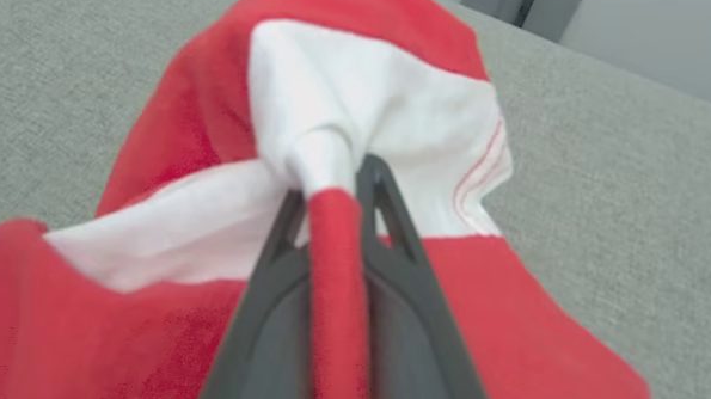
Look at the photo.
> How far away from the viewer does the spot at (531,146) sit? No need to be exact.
25 centimetres
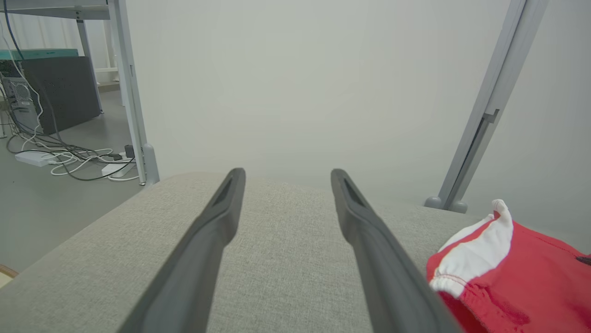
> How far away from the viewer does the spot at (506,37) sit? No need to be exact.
48 centimetres
